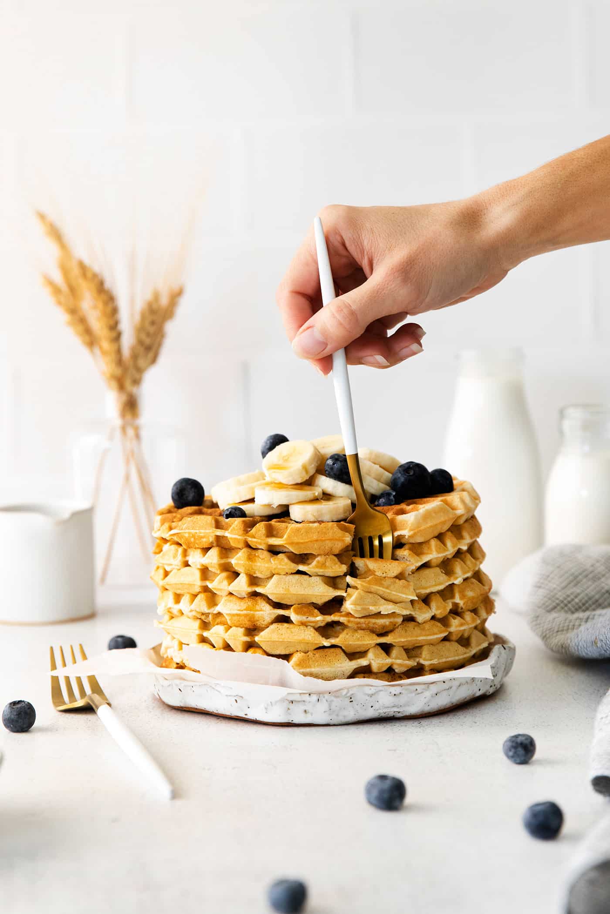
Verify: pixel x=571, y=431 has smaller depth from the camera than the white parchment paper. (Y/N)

N

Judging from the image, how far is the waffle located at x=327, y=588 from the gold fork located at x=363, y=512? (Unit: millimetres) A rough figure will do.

49mm

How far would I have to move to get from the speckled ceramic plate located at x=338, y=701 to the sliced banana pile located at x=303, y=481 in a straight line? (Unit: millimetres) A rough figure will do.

125mm

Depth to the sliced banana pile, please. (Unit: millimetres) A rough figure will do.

787mm

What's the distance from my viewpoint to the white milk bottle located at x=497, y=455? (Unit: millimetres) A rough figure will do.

1116mm

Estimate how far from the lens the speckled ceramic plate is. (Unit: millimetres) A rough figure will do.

740mm

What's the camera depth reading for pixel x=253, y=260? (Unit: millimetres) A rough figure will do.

1275mm

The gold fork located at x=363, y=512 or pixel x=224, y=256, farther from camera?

Pixel x=224, y=256

